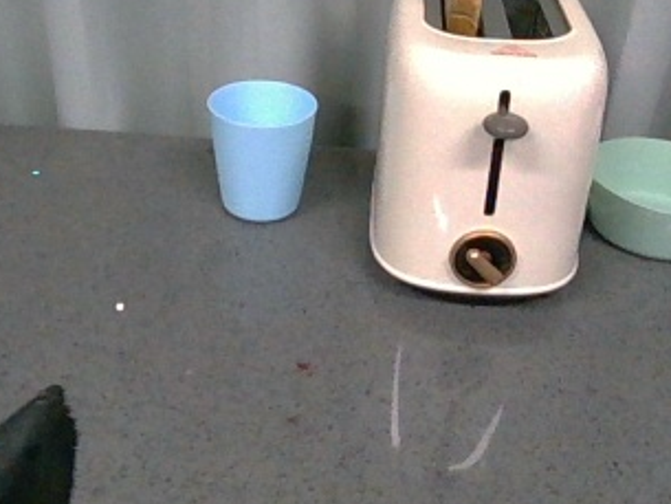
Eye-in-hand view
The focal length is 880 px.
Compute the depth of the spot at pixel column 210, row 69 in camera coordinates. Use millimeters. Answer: 748 mm
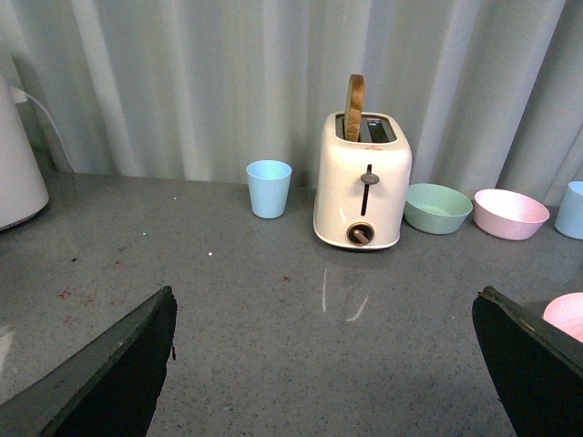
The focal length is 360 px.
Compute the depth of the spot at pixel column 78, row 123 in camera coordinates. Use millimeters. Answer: 755 mm
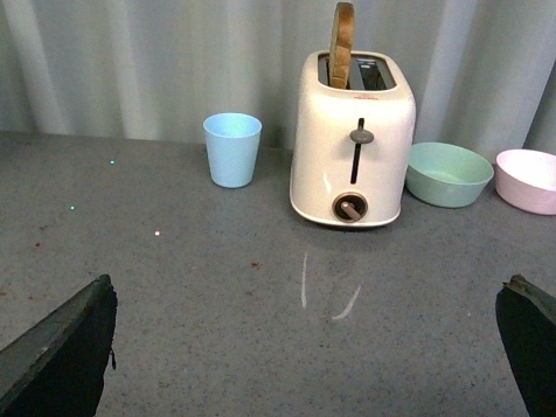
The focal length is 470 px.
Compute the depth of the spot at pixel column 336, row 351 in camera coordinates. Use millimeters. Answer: 418 mm
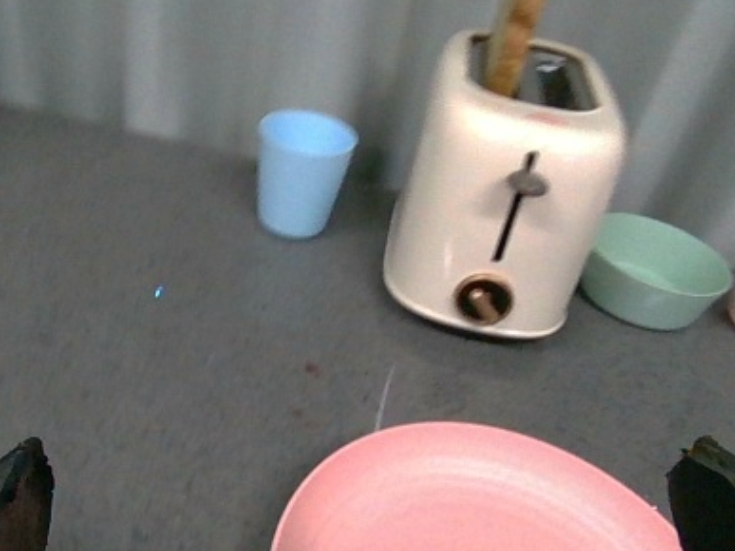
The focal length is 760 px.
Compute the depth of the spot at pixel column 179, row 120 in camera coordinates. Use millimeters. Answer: 738 mm
